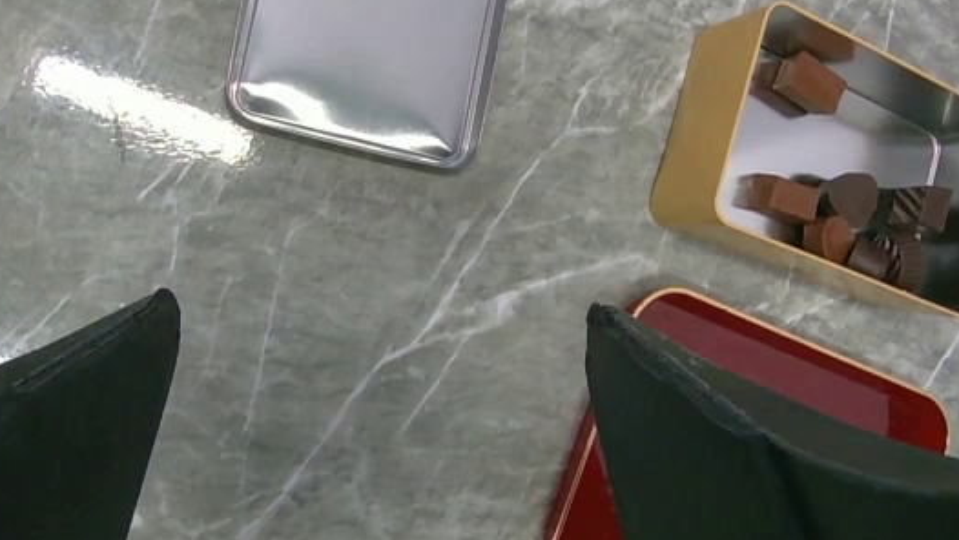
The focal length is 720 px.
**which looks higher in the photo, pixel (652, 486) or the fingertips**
the fingertips

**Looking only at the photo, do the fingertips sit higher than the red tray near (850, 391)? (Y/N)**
Y

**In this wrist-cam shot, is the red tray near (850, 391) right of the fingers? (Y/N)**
Y

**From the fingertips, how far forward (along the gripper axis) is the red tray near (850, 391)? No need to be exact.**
0.12 m

